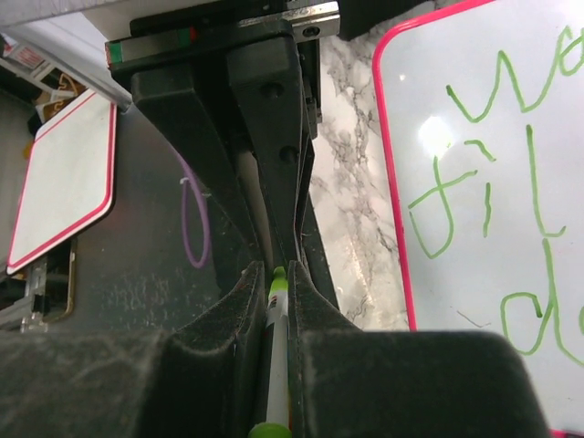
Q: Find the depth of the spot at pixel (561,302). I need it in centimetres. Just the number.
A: 23.1
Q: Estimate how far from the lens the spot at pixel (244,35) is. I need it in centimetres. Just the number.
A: 11.1
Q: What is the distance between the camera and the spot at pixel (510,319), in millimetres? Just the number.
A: 247
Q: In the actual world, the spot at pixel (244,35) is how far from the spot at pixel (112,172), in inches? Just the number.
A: 23.6
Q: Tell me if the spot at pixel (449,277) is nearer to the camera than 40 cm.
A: Yes
